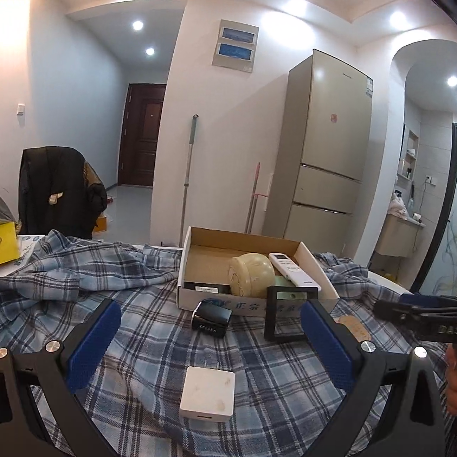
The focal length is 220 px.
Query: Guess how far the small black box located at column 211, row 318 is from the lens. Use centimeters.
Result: 23.0 cm.
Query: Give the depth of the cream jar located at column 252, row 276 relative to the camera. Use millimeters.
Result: 266 mm.
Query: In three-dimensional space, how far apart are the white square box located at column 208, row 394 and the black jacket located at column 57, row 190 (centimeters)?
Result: 140.4 cm.
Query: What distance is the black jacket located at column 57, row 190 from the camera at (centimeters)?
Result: 107.9 cm.
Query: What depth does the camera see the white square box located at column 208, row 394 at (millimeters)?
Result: 149 mm.
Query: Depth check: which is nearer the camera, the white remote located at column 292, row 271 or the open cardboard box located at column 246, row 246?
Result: The white remote.
